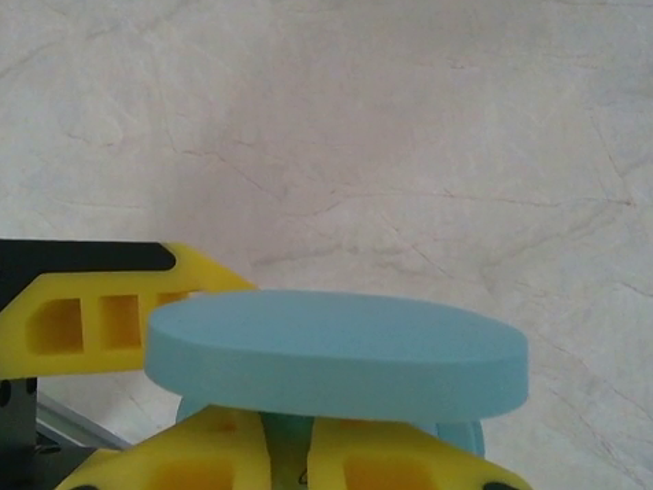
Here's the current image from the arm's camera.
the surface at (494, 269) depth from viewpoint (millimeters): 339
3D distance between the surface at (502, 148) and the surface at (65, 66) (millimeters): 343
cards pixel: No cards in this image
